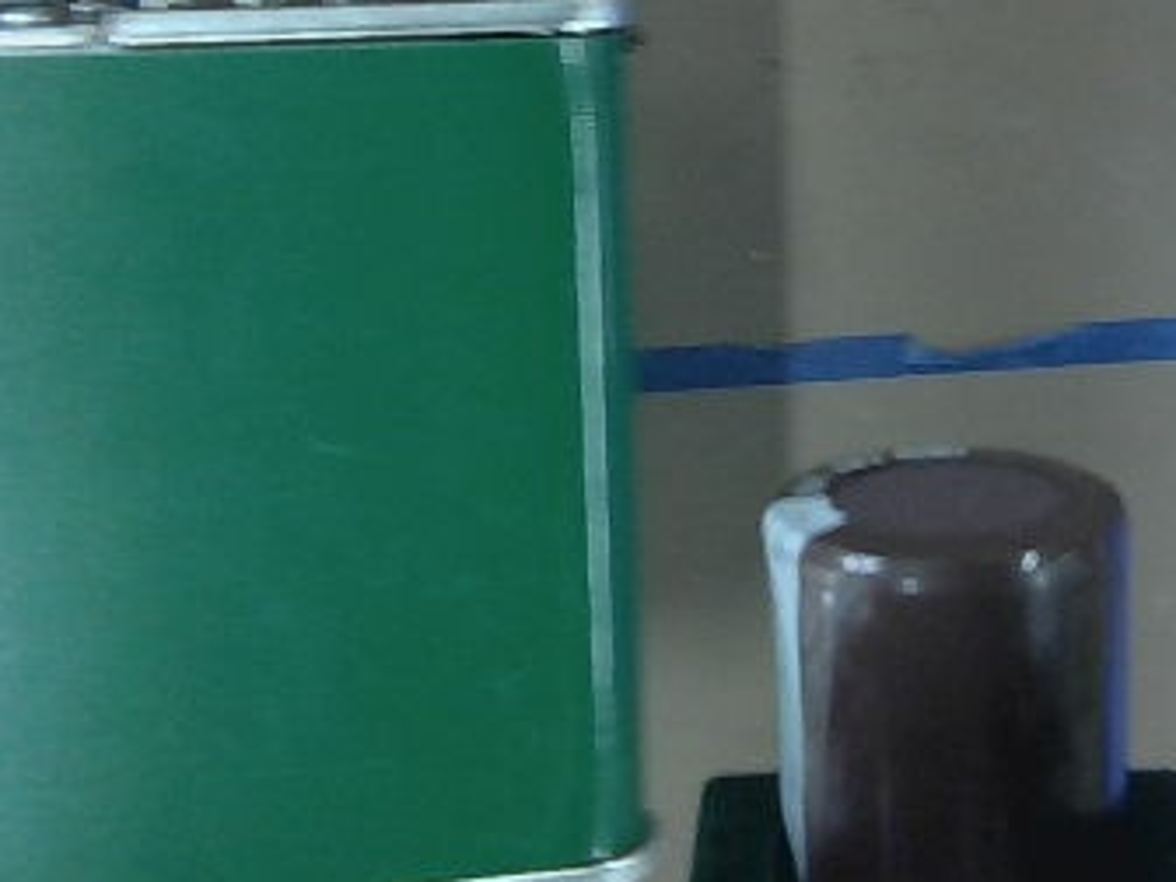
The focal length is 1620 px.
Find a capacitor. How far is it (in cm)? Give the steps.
Position in the image: (946, 579)
Opposite edges: (782, 780), (1121, 780)
Size in pixels = 1121 - 782 = 339 px
True size ~ 3.0 cm
Distance = focal length * true size / size in pixels = 1620 * 3.0 / 339 = 14.3 cm
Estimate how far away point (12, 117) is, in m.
0.255
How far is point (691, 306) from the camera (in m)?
0.345
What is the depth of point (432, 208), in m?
0.268
